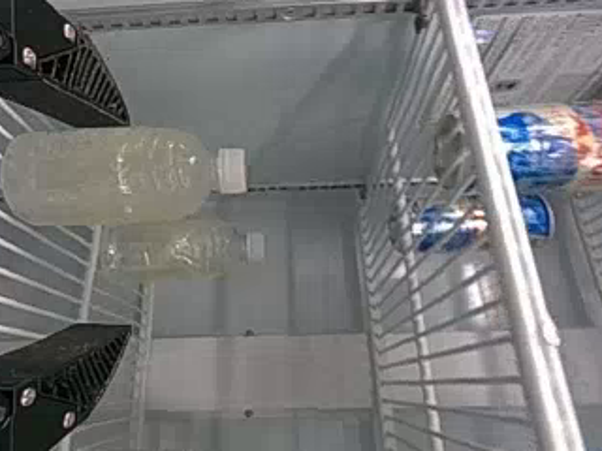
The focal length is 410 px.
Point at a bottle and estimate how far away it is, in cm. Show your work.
Location: (89, 175)
Opposite edges: (2, 180), (243, 171)
Span in the image = sqrt((243 - 2)**2 + (180 - 171)**2) = 241 px
Physical span ~ 15.5 cm
Depth = focal length * physical span / span in the image = 410 * 15.5 / 241 = 26.4 cm
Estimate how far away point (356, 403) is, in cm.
46.4
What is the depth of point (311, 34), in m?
0.314
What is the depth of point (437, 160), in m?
0.269
